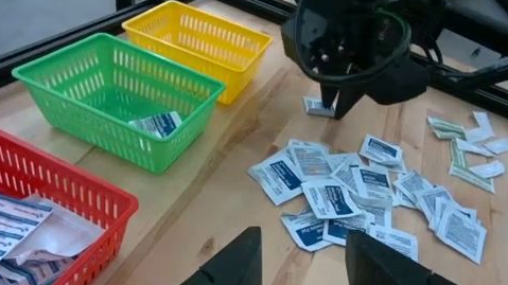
Question: What's the spacing between the jaw tips and the yellow basket at x=199, y=42, in meters?
Answer: 0.444 m

Question: What's the spacing between the jaw tips and the red basket at x=30, y=180, in meters?
Answer: 0.241 m

